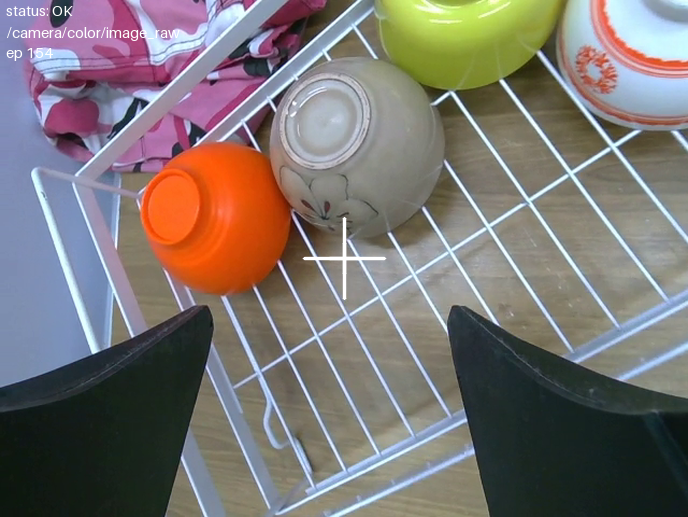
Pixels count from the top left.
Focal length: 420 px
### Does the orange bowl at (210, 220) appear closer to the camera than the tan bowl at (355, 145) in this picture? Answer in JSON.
{"value": false}

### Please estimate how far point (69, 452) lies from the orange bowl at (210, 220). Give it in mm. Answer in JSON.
{"value_mm": 198}

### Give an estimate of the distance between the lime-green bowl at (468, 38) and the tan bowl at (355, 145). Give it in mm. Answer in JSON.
{"value_mm": 85}

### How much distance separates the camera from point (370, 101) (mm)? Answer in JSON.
{"value_mm": 219}

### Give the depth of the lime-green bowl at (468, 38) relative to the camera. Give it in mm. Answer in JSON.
{"value_mm": 223}

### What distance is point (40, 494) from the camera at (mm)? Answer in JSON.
{"value_mm": 69}

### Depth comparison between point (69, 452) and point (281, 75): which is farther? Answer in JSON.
{"value": "point (281, 75)"}

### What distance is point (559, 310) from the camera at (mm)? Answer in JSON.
{"value_mm": 274}

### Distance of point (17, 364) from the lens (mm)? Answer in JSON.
{"value_mm": 373}

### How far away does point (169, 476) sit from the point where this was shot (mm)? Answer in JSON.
{"value_mm": 116}

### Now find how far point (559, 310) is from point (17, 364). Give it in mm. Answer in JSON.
{"value_mm": 451}

